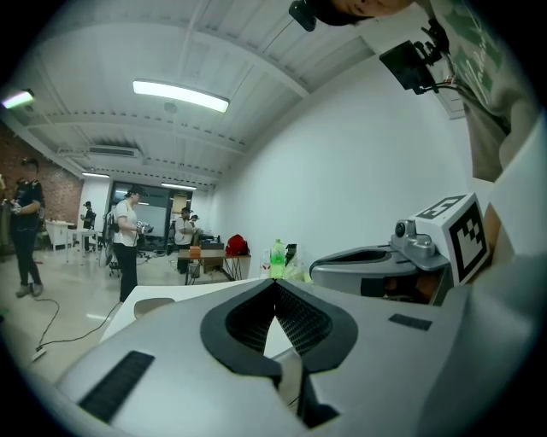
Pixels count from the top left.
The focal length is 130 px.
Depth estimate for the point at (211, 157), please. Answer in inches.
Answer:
116.8 inches
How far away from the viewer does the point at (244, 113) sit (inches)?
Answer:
67.9 inches
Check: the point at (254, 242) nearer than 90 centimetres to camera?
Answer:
no
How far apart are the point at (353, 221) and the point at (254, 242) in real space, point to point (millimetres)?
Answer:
1319 millimetres
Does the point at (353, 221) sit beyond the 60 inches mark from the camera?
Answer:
no
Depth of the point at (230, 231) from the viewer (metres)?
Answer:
2.599 metres
